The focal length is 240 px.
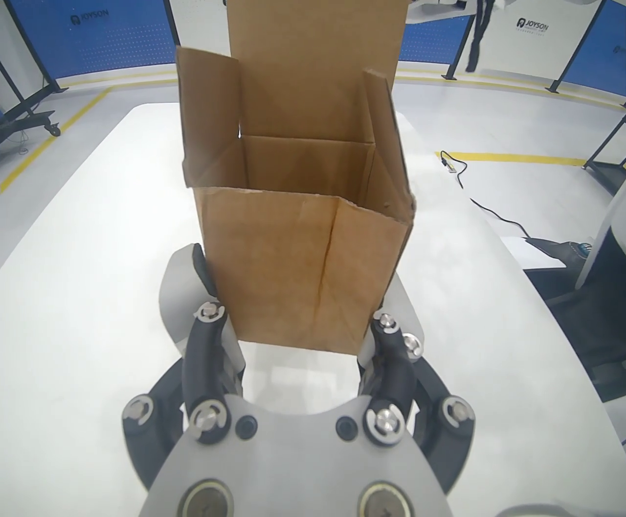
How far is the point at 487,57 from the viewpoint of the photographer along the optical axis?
2.482m

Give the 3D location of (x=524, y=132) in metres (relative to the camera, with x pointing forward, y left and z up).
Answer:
(1.844, -1.921, 1.111)

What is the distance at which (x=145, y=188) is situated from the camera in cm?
32.0

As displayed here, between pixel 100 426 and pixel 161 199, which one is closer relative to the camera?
pixel 100 426

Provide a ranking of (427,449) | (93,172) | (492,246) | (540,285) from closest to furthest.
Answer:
(427,449) < (492,246) < (93,172) < (540,285)

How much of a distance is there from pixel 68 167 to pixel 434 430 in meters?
2.168

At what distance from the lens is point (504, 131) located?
1.840 m

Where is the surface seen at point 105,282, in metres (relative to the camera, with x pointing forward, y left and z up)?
(0.227, 0.195, -0.020)

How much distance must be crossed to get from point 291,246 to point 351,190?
0.236ft

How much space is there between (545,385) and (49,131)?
2872mm

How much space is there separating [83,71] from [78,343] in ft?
12.154

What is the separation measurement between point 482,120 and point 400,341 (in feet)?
9.130

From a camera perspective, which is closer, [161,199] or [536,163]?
[161,199]

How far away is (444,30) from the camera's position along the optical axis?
7.511ft

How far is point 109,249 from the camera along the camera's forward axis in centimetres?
25.3

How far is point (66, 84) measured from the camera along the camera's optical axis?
92.72 inches

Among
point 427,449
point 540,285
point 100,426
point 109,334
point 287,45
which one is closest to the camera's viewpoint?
point 427,449

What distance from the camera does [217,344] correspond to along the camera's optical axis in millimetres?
79

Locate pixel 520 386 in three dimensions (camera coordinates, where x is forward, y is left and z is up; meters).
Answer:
(0.186, -0.190, -0.105)

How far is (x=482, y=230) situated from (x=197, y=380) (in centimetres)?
37.1

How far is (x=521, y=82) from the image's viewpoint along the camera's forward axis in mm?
2588

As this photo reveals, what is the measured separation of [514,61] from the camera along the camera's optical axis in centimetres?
247.1

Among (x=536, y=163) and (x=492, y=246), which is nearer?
(x=492, y=246)
